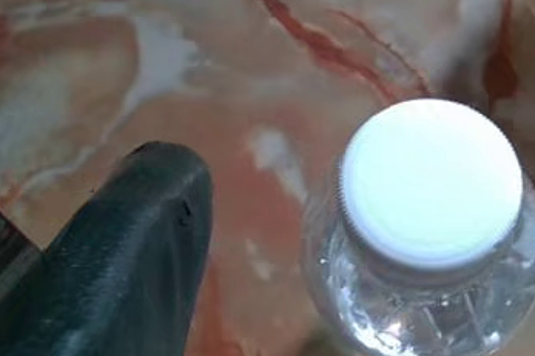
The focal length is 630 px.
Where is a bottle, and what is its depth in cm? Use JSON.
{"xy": [424, 258], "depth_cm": 9.1}
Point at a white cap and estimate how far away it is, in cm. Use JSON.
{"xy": [430, 174], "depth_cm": 9.5}
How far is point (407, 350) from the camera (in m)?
0.134
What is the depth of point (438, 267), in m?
0.091
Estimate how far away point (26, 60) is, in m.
0.276
